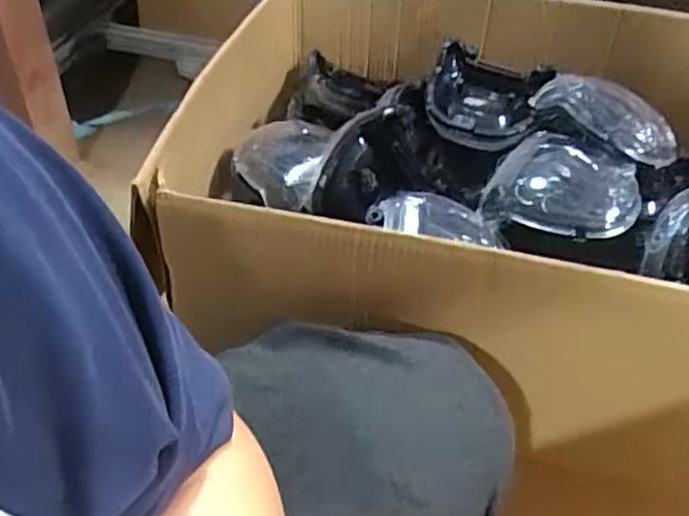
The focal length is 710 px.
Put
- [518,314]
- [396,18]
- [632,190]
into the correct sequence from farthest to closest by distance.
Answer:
[396,18] > [632,190] > [518,314]

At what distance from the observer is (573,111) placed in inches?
27.62

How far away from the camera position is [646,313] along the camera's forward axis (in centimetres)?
50.2

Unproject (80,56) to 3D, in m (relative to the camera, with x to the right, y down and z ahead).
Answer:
(-0.525, -0.400, 1.402)

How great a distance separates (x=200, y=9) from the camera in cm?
136.3

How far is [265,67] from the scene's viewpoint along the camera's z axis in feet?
3.302

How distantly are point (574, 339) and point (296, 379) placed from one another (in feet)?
0.689

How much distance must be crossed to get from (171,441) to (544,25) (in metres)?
0.754

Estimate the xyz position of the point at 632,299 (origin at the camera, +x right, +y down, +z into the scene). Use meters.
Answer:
(0.203, 0.030, 0.498)

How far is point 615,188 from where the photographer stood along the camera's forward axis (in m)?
0.636

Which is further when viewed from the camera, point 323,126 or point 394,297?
point 323,126

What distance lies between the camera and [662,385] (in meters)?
0.530

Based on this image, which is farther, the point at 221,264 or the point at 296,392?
the point at 221,264

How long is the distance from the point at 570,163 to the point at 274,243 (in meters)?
0.301

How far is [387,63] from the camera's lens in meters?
0.972

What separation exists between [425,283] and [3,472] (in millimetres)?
368

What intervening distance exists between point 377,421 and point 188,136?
0.728 metres

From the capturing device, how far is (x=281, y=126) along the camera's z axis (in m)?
0.750

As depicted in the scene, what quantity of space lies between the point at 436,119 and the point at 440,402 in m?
0.335

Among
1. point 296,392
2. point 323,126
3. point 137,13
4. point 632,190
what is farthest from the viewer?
point 137,13

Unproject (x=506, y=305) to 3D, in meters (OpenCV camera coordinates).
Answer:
(0.122, 0.036, 0.531)

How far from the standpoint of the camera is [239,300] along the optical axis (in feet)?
1.917

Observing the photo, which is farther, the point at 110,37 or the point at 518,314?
the point at 110,37
